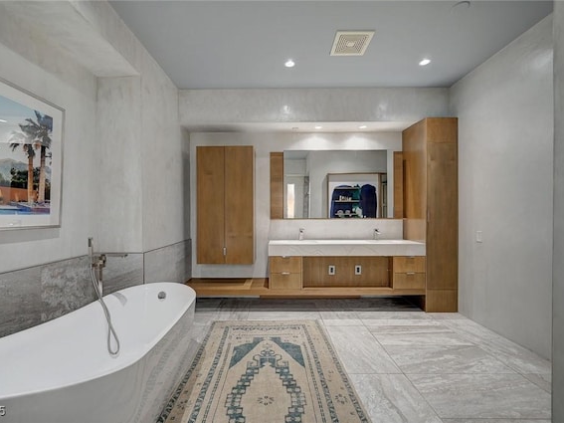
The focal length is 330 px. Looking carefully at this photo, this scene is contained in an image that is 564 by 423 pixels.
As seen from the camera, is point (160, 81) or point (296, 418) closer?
point (296, 418)

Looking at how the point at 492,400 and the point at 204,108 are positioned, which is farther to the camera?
the point at 204,108

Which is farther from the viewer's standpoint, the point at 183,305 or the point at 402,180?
the point at 402,180

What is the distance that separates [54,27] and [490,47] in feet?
12.1

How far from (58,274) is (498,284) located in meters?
3.91

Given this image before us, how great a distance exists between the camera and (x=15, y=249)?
2.00m

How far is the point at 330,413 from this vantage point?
2.01m

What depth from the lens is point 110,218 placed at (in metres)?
2.96

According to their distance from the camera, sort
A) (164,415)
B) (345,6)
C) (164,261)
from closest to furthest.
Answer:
(164,415), (345,6), (164,261)

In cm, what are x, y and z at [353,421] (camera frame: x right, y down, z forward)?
(42, 123, 195)

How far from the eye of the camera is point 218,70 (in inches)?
140

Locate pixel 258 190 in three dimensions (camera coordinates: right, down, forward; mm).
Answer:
(-344, -297, 4649)

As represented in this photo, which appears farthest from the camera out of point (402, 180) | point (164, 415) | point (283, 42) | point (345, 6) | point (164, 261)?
point (402, 180)

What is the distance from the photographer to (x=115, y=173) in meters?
2.97

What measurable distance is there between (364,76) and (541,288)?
2670 mm

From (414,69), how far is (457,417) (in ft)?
10.7

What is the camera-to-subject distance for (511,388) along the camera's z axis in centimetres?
236

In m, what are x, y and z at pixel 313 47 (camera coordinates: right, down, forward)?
(0.29, -1.53, 3.08)

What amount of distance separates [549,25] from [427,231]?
219 centimetres

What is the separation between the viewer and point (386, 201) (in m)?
4.65

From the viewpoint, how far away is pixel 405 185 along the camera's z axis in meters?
4.62

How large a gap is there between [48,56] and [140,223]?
4.80ft

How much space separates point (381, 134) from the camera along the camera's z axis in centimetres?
470
